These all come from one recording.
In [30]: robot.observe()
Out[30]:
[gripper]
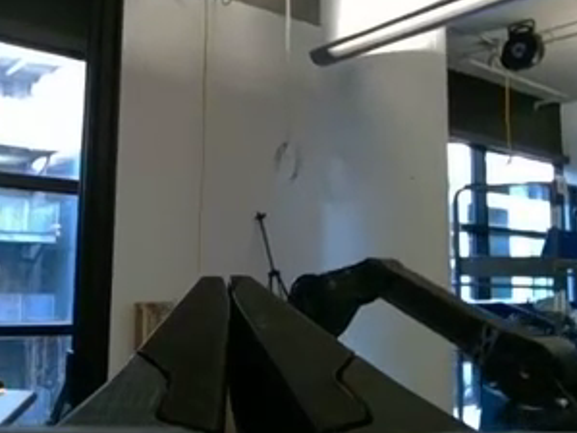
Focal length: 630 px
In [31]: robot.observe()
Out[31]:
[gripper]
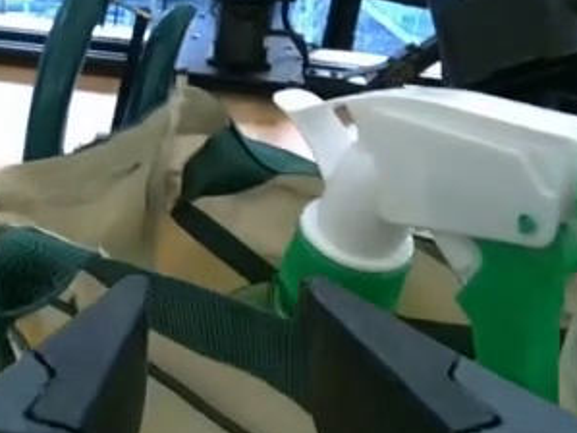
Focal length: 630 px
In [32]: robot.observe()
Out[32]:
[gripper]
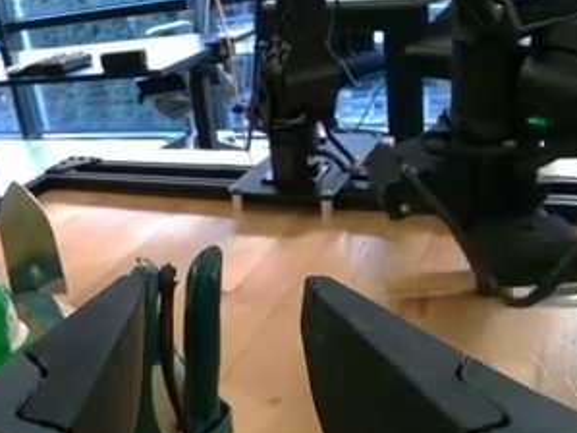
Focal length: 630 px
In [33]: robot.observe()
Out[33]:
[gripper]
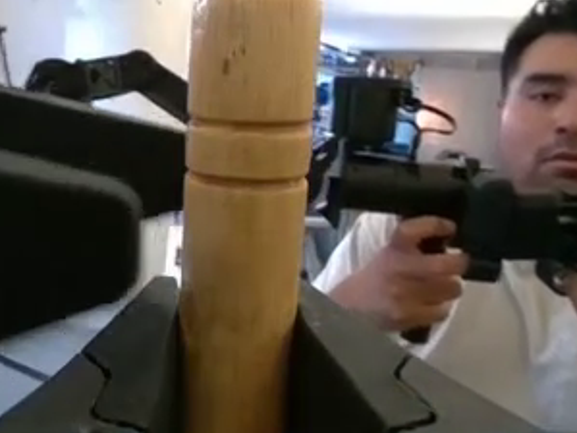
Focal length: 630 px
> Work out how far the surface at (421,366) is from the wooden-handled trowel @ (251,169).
~3 cm.
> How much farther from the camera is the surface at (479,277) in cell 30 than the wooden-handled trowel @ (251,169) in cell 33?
490 cm.
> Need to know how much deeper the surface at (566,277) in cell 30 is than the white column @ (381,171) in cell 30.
~146 cm.
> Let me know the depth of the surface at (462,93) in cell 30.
~551 cm.
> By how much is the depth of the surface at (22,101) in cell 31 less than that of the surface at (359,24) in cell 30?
287 cm.
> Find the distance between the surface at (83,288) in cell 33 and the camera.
~6 cm.
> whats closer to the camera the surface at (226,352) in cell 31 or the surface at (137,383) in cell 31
The surface at (137,383) in cell 31.
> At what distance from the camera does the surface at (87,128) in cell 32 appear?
~413 cm.
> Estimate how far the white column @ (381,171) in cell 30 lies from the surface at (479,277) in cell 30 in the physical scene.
~179 cm.
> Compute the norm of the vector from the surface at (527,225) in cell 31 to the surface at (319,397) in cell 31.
~7 cm.
